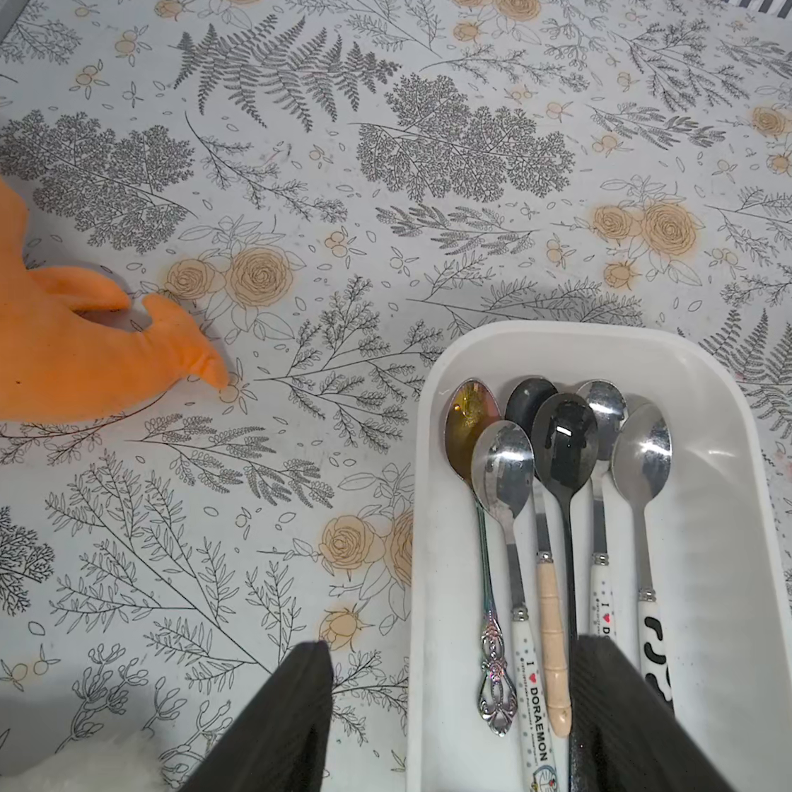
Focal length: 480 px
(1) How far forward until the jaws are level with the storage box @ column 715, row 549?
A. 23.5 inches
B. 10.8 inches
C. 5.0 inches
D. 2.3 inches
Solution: C
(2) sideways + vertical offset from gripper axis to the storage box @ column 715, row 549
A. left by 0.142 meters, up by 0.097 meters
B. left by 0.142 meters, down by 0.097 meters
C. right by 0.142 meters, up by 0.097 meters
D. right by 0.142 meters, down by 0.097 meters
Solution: D
